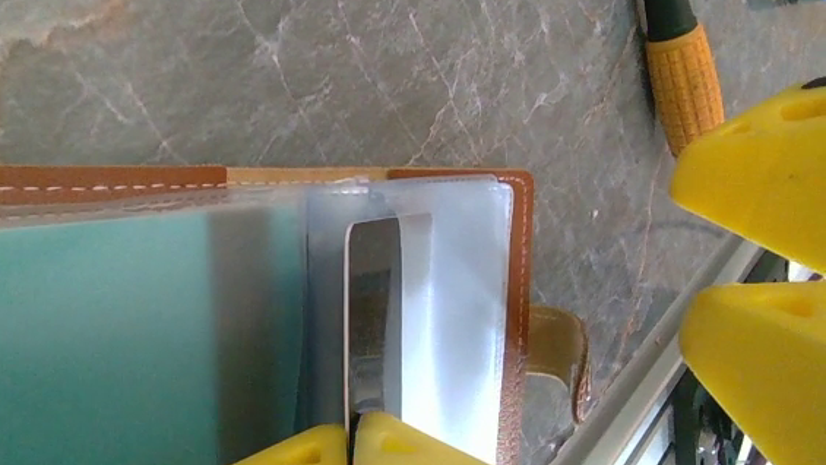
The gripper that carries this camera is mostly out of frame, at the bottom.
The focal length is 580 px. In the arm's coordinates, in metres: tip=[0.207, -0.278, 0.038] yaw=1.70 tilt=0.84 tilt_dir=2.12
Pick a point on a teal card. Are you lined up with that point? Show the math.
Teal card: at (111, 383)
Going straight down, the gripper lands at: (288, 415)
Error right in the image ≈ -0.031 m
Error up in the image ≈ 0.015 m
Image right, in the arm's axes = (cos(yaw), sin(yaw)) = (cos(1.70), sin(1.70)) = (-0.129, 0.992)
Image up, in the arm's axes = (-sin(yaw), cos(yaw)) = (-0.992, -0.129)
Move = error right × image right + error up × image up = -0.031 × (-0.129, 0.992) + 0.015 × (-0.992, -0.129) = (-0.011, -0.033) m
New position = tip + move = (0.207, -0.278) + (-0.011, -0.033) = (0.196, -0.311) m
Length of the move = √((-0.011)² + (-0.033)²) = 0.035 m
Lined up (within 0.02 m)? 0.035 ≥ 0.02, so no
